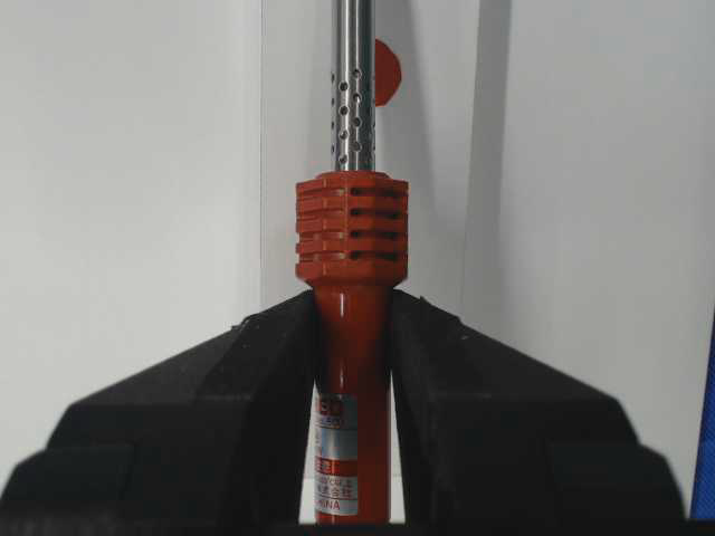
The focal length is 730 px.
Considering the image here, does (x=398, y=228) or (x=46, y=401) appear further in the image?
(x=46, y=401)

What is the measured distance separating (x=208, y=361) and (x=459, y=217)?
11.9cm

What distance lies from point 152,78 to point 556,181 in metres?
0.12

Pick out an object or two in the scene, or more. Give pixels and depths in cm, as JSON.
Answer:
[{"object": "soldering iron", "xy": [352, 229], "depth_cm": 14.5}]

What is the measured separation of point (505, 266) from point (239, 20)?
0.10 meters

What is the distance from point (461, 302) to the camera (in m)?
0.22

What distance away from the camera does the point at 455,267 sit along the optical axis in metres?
0.21

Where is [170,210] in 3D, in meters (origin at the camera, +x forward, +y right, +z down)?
(0.209, -0.052, -0.020)

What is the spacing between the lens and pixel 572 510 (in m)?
0.07

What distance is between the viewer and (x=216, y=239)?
0.692 feet

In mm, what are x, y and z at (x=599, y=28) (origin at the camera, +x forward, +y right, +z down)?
(206, 70, -71)

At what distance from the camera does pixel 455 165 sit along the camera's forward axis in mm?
198

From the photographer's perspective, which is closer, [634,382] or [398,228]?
[398,228]

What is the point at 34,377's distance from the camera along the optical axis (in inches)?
8.49

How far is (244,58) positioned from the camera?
0.660 ft

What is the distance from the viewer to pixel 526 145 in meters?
0.21

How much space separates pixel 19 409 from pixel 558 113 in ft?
0.59
